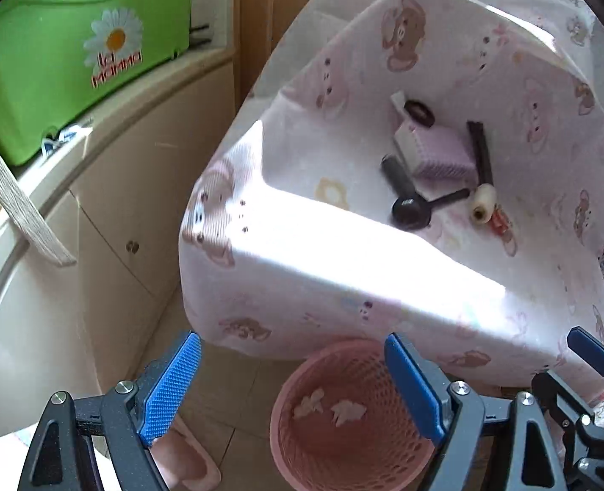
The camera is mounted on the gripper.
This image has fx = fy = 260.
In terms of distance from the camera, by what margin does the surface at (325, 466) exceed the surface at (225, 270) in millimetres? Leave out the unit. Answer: 166
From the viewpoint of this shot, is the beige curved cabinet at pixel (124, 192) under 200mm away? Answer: no
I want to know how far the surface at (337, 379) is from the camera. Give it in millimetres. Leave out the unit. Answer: 471
